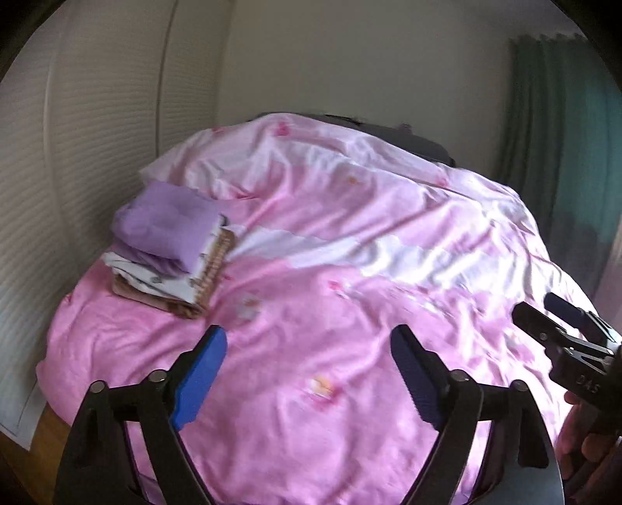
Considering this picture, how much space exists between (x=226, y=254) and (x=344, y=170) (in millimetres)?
441

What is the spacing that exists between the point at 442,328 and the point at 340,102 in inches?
85.54

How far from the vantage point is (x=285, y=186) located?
68.3cm

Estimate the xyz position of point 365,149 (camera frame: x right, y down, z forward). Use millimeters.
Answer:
(195, -388, 731)

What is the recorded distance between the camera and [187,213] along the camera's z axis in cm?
36.7

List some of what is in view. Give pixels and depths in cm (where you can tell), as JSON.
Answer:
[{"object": "pink pillow", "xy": [249, 163], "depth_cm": 64.1}, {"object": "folded purple garment", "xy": [167, 223], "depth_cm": 32.5}, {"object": "green curtain", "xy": [564, 136]}, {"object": "pink bed", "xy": [331, 330], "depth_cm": 37.3}]

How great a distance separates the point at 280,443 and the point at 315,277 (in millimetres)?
298

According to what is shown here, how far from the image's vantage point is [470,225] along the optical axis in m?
0.630

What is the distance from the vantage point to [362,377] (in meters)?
0.307

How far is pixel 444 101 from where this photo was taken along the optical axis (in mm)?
1662

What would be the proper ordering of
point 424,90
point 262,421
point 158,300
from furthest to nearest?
point 424,90 → point 158,300 → point 262,421

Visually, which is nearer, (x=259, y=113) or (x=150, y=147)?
(x=150, y=147)

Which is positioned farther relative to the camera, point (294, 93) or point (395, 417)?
point (294, 93)

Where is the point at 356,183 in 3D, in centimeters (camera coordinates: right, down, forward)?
(14.4, -23.5, 67.1)

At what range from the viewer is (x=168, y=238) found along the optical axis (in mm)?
309

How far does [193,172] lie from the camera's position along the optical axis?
0.581m

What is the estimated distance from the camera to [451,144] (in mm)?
1892

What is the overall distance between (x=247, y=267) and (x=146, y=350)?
0.819 feet
